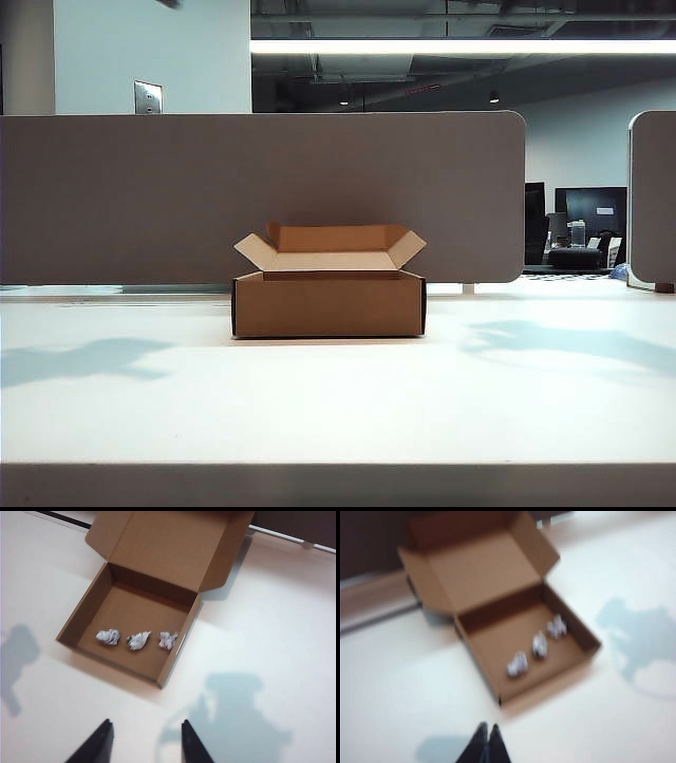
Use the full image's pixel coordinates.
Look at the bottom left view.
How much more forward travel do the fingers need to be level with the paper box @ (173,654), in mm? around 260 millimeters
